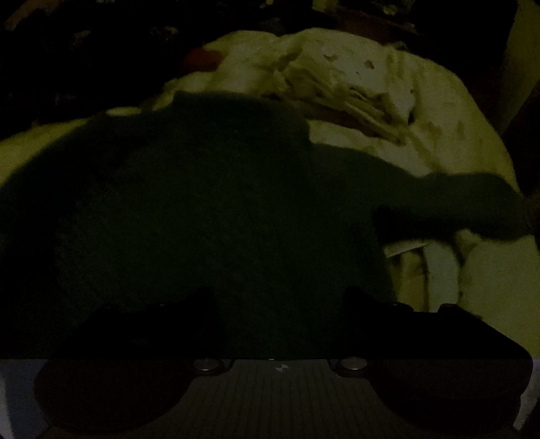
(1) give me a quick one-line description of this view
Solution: A dark garment is spread out over pale, rumpled fabric in dim light, with the gripper's dark jaws along the bottom edge.
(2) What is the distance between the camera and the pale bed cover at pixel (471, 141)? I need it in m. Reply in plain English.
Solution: The pale bed cover at pixel (471, 141) is at a depth of 0.269 m.
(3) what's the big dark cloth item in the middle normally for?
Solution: It looks like a piece of clothing, so it's normally for wearing.
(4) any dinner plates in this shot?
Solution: No, there are no plates in view.
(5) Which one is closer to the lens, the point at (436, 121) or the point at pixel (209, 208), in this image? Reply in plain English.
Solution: Of the point at pixel (209, 208) and the point at (436, 121), the one nearer the lens is the point at pixel (209, 208).
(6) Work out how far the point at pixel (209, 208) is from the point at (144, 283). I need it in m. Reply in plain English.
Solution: Taking depth into account, the point at pixel (209, 208) and the point at (144, 283) are 0.068 m apart.
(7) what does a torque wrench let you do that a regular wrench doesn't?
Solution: It lets you tighten a fastener to a specific torque.
